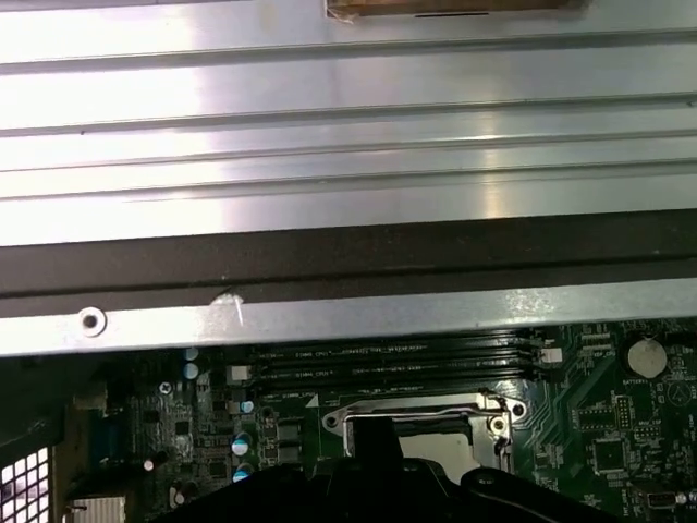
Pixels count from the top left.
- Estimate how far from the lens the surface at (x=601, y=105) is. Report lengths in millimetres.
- 252 millimetres
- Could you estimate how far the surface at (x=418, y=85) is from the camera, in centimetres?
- 25.1 centimetres
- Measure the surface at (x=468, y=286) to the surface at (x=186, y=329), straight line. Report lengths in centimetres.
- 4.8 centimetres
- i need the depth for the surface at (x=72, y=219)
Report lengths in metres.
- 0.245 metres
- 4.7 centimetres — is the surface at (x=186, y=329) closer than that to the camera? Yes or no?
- No
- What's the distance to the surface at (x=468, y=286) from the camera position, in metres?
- 0.072 metres
